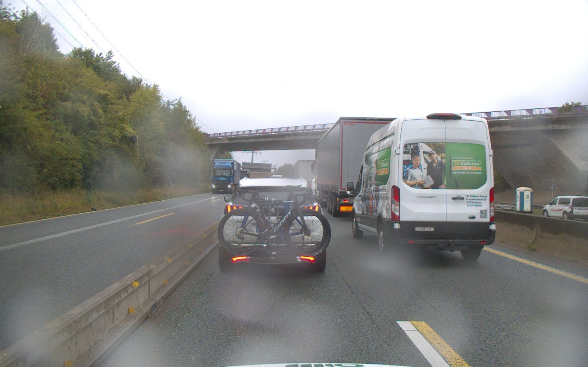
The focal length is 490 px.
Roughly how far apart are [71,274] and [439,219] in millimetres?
6311

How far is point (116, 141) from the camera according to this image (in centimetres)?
3450

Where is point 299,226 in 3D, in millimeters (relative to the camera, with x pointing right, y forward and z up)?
(16, 7679, -677)

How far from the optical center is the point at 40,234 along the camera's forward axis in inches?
540

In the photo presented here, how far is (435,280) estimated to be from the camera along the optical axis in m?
8.61

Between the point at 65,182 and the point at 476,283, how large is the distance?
27929mm

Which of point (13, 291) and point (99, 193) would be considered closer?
point (13, 291)

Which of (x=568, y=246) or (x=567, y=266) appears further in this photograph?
(x=568, y=246)

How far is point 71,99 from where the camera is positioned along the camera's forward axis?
36335 millimetres

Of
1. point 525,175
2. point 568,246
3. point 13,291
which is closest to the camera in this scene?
point 13,291

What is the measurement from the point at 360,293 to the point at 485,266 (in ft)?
11.2

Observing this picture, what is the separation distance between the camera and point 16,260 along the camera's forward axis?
9339 mm

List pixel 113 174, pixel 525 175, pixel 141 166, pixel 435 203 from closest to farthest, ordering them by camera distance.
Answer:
1. pixel 435 203
2. pixel 113 174
3. pixel 141 166
4. pixel 525 175

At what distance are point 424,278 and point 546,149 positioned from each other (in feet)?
168

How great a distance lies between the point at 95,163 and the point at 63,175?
9.15 ft

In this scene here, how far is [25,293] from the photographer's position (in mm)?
6592

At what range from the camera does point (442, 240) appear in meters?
8.91

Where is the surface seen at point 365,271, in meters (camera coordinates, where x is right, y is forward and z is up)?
(1.14, 8.51, -1.50)

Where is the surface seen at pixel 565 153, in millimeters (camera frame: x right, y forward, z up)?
(27146, 50271, 2677)

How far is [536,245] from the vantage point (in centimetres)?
1197

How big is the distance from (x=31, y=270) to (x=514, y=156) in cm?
6081

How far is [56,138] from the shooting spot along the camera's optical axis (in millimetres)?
27919

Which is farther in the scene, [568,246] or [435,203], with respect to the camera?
[568,246]
